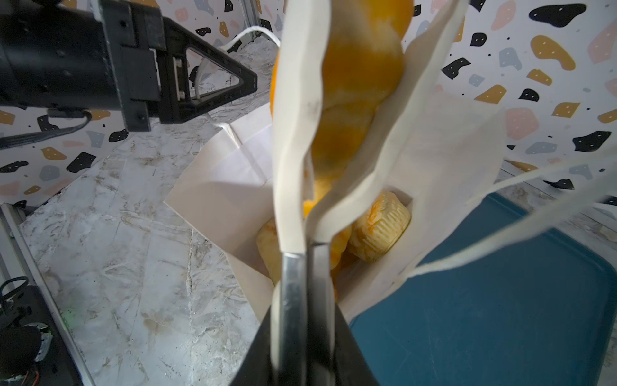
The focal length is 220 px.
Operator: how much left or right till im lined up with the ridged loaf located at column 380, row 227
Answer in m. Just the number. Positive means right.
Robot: +0.075
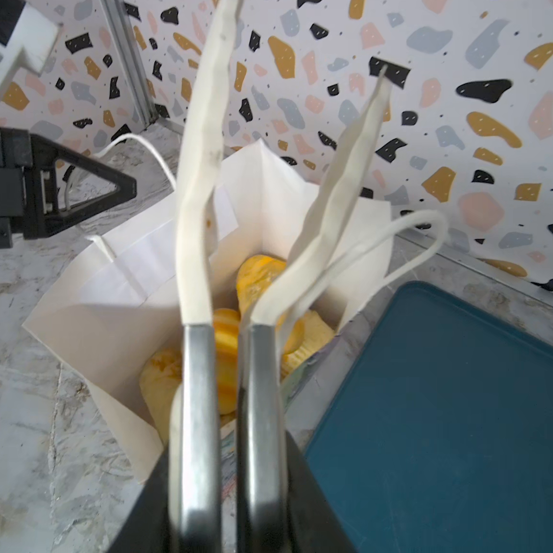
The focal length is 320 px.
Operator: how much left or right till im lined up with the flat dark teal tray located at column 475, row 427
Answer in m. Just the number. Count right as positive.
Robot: +0.276
